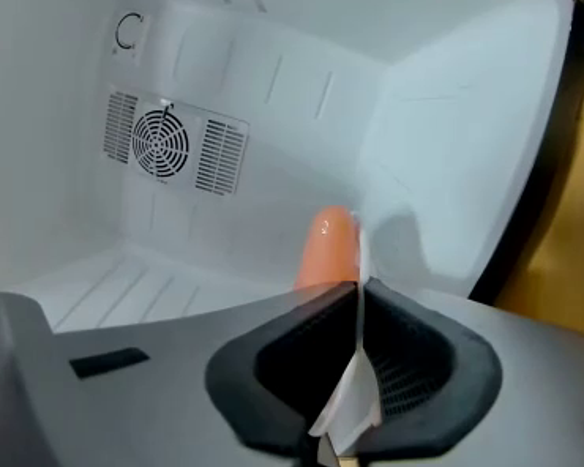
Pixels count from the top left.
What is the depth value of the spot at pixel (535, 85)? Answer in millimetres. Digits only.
47
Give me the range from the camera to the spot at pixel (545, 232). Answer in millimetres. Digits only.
81
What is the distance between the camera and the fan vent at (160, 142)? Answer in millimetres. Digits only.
278
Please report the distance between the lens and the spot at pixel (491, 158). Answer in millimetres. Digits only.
74
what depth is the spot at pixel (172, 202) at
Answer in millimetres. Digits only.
320
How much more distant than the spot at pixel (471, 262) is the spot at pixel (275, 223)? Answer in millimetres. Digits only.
231
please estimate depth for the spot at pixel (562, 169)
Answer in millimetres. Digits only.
67
